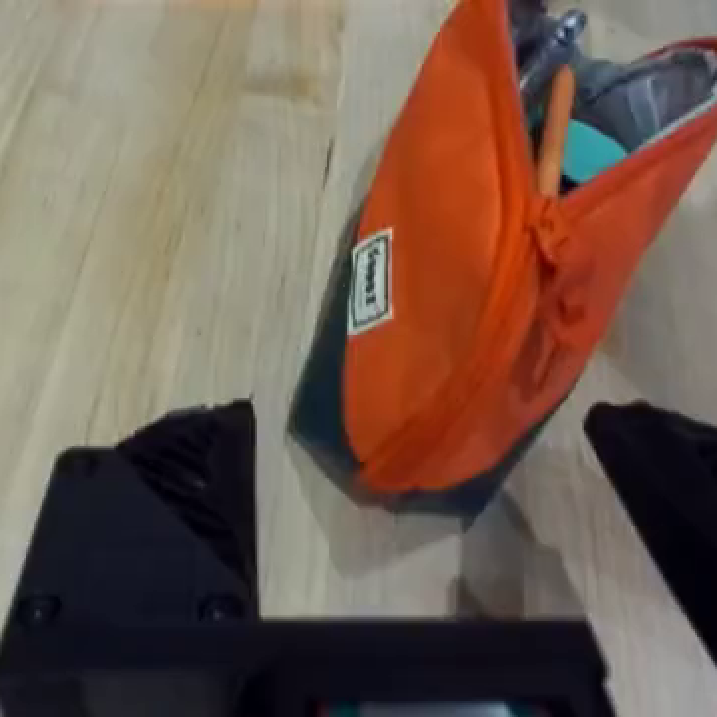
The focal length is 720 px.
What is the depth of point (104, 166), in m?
0.312
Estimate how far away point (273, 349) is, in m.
0.285
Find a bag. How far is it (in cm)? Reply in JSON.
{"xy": [484, 269], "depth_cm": 20.8}
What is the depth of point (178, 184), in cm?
31.4
